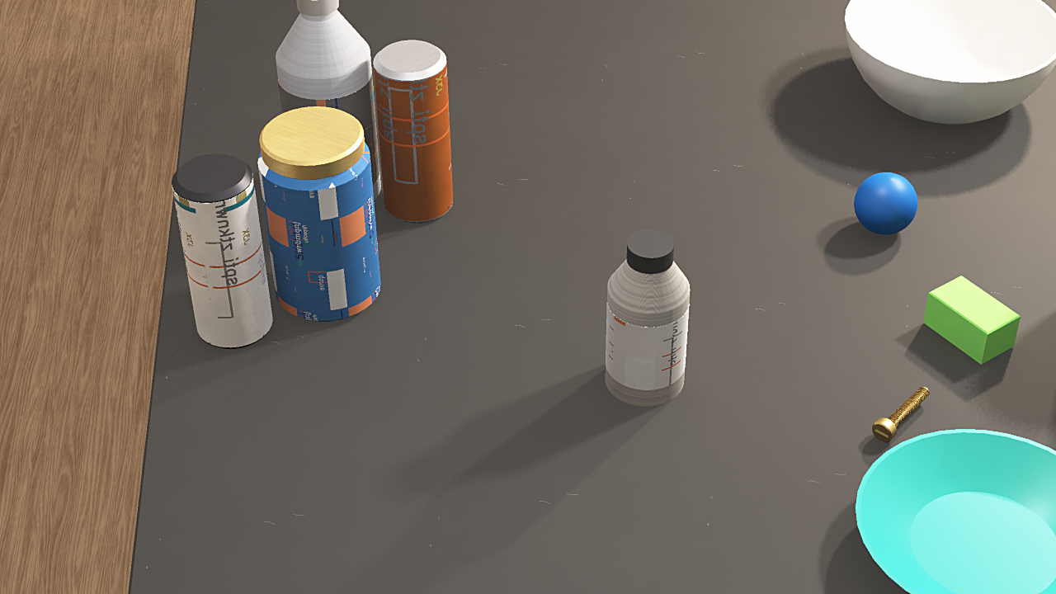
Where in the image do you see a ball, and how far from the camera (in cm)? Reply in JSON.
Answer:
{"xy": [885, 203], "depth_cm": 124.9}

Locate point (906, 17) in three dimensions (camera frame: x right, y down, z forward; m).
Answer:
(0.324, -0.239, 1.458)

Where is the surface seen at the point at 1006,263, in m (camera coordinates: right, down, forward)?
(0.352, -0.025, 1.253)

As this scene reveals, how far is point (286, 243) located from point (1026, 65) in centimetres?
64.9

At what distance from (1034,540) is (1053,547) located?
0.012 m

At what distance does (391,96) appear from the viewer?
1.225 meters

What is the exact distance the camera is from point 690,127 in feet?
4.578

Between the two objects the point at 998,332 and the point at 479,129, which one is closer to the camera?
the point at 998,332

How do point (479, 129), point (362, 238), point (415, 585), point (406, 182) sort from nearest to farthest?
1. point (415, 585)
2. point (362, 238)
3. point (406, 182)
4. point (479, 129)

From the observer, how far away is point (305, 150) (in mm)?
1130

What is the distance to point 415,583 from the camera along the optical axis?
40.18 inches

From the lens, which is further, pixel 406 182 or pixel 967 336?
pixel 406 182

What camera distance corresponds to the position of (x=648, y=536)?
1048 mm

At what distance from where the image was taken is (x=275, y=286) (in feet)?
3.971

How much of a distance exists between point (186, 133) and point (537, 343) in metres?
0.391

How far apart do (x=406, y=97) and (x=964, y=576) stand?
509 mm

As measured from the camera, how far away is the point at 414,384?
115.7cm

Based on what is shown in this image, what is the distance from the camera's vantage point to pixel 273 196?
1.145m

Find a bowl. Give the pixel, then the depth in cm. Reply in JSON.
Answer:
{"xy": [952, 54], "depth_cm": 145.7}
